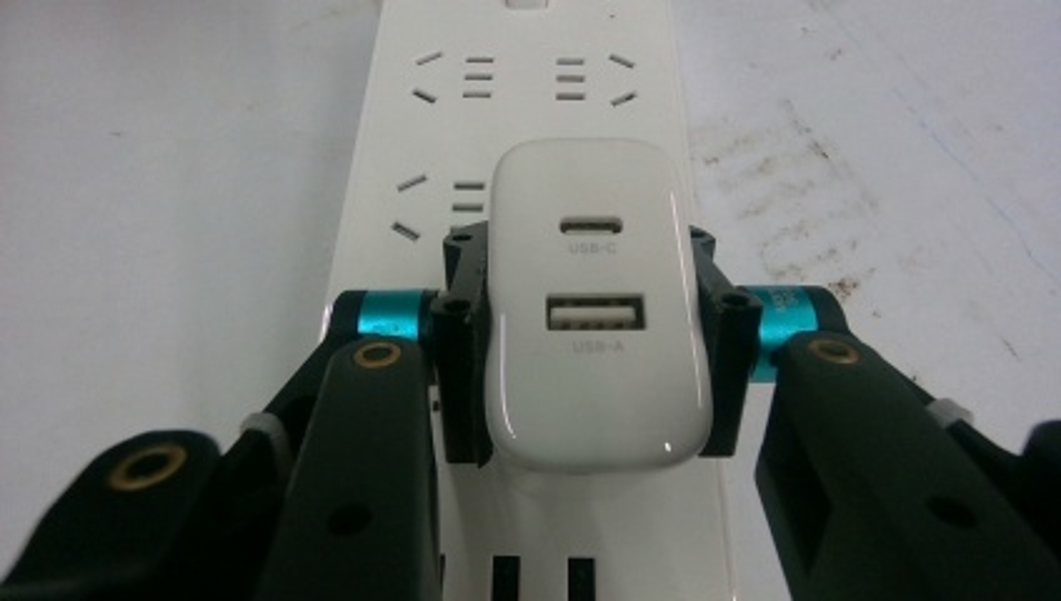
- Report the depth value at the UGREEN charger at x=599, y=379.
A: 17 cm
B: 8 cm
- B
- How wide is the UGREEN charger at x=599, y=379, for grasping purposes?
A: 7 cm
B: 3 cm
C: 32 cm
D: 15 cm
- B
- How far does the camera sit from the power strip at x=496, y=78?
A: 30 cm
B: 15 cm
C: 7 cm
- B
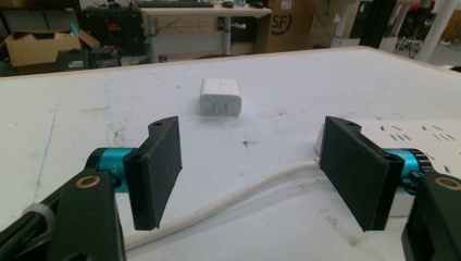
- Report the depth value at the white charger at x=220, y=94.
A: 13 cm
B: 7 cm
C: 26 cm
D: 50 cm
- C
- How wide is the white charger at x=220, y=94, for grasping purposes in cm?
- 4 cm
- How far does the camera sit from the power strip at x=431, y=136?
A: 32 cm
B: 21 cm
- B
